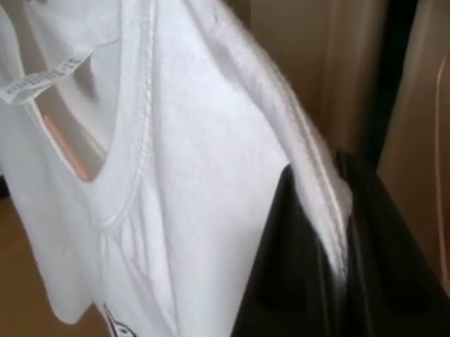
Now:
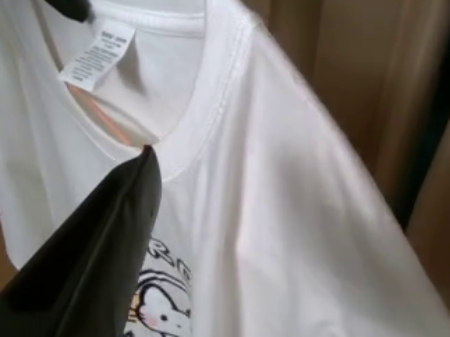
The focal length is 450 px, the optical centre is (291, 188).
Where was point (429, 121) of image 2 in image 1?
[374, 118]
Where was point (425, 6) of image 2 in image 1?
[354, 2]
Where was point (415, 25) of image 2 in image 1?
[347, 23]
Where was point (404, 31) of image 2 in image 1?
[336, 30]
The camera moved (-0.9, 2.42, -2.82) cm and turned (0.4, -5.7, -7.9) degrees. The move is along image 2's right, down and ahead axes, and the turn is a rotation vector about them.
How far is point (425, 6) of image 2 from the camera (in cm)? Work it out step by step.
In image 1: (354, 2)
Lens distortion: small
Without the rotation = (354, 2) rotated by (-0.4, 5.7, 7.9) degrees = (426, 15)
Shift in y = 15 - 6 = 9 px, too small to triangulate
Depth ≈ 59.0 cm
